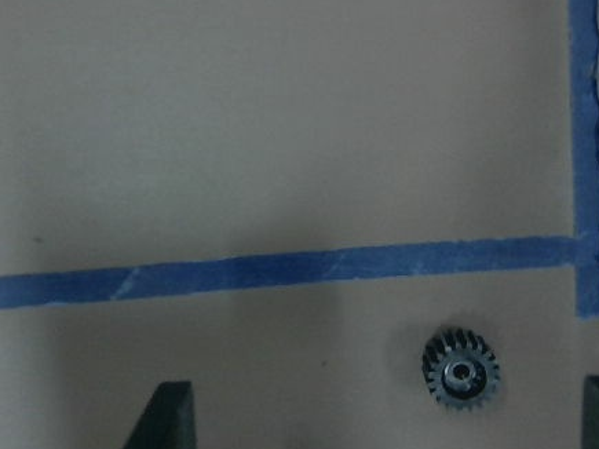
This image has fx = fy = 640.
Would the bearing gear go between two walls 5 cm apart?
Yep

How far away does the bearing gear sit from the point where this was shot?
19.9 cm

